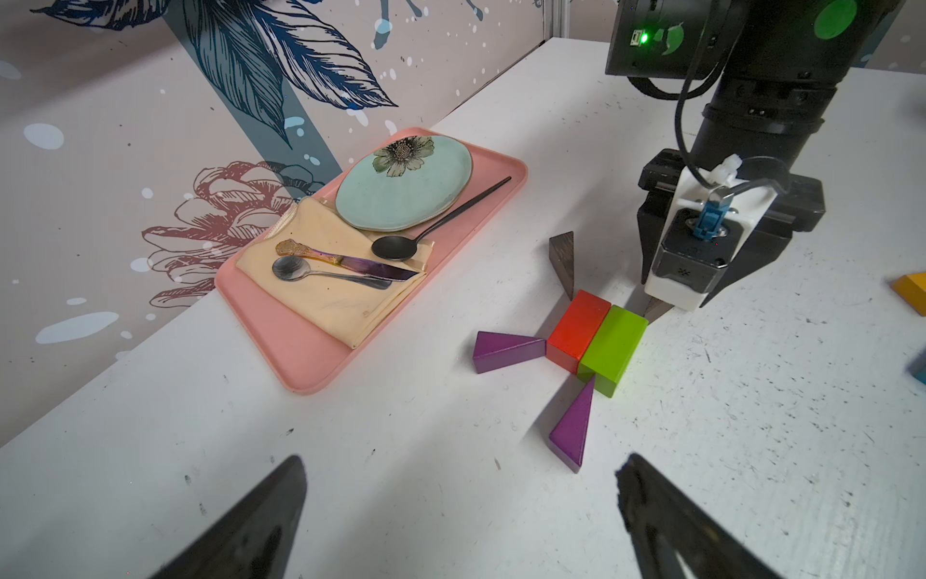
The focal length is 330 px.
Depth reading at the red block? Measure in inches. Roughly is fine. Leave out the unit.
10
